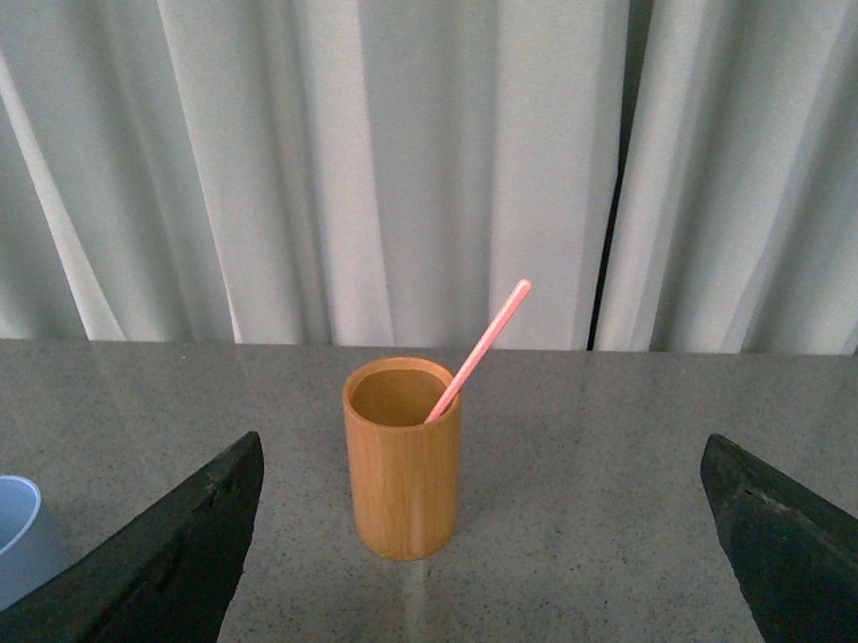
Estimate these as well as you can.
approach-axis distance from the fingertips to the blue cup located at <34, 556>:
4.7 inches.
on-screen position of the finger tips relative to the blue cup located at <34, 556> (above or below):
Above.
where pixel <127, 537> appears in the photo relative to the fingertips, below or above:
Below.
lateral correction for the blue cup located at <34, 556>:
Left.
